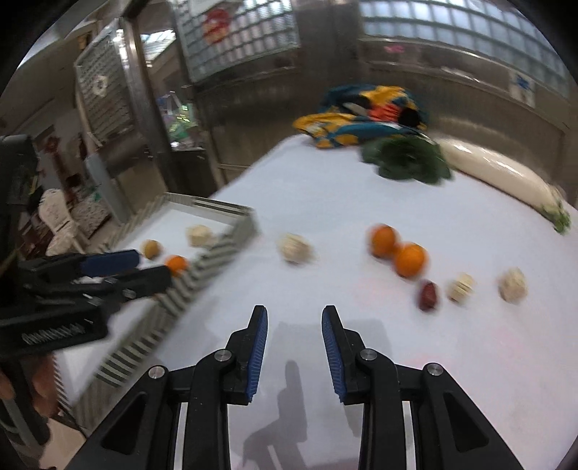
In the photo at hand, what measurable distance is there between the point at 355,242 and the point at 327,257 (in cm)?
3.9

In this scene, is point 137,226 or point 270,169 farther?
point 270,169

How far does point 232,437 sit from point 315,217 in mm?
258

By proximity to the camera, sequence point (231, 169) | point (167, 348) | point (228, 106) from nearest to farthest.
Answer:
point (167, 348) → point (228, 106) → point (231, 169)

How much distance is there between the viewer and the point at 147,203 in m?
1.898

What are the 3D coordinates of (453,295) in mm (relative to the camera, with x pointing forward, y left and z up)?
(163, -150, -35)

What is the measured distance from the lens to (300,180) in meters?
0.366

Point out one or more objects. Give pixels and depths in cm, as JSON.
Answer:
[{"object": "dark red fruit", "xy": [427, 295], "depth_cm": 16.4}]

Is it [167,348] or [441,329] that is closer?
[441,329]

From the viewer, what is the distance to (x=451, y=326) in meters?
0.151

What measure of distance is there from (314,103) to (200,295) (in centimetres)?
69.2

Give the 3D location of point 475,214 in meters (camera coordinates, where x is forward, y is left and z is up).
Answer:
(0.241, -0.273, 0.063)

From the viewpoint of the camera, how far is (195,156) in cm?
139.8

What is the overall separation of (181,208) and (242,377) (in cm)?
36.2

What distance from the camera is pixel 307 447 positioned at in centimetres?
11.1

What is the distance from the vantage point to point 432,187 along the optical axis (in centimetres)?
30.0

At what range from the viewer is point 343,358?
0.248ft

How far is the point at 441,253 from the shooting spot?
0.207 metres
